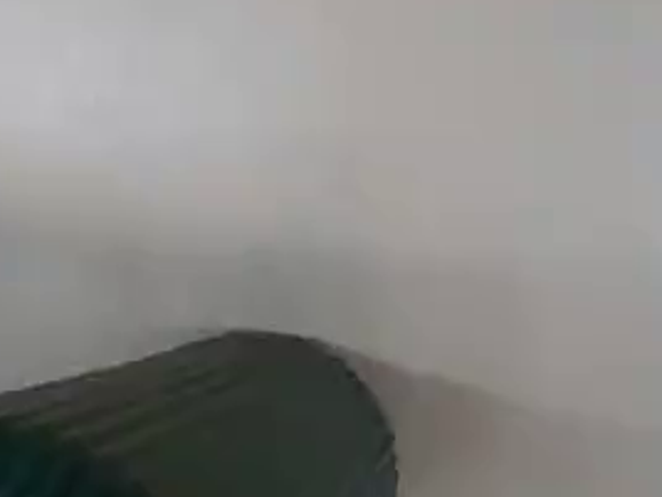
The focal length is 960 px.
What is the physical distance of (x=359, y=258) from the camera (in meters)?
0.313

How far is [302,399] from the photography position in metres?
0.255

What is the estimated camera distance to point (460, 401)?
0.305 metres

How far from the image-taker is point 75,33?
1.110ft

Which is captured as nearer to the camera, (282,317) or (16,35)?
(282,317)

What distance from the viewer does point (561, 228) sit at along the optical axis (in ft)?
0.976

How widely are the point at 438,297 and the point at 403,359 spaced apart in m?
0.023

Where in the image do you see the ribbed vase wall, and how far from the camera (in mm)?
(203, 493), 160 mm

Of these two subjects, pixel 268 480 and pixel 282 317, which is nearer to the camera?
pixel 268 480

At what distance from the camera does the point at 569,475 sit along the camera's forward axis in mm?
297

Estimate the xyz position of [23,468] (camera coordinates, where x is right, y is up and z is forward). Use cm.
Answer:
(-4.6, -3.3, 13.9)

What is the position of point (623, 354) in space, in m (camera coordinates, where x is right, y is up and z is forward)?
(0.088, -0.033, 0.293)

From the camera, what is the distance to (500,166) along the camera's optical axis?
0.302m

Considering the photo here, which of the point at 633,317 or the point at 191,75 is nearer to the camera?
the point at 633,317

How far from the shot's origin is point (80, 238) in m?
0.338

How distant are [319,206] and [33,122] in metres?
0.111

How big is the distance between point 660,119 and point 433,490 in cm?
13.3

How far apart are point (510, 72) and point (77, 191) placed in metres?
0.153
